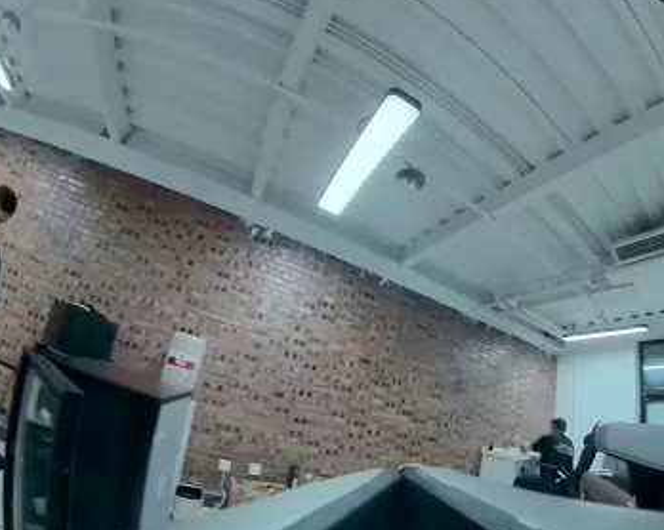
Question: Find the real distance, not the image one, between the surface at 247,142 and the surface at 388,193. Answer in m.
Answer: approx. 1.56 m

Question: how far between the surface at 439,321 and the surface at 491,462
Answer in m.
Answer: approx. 2.21 m

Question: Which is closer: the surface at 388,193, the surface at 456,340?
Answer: the surface at 388,193

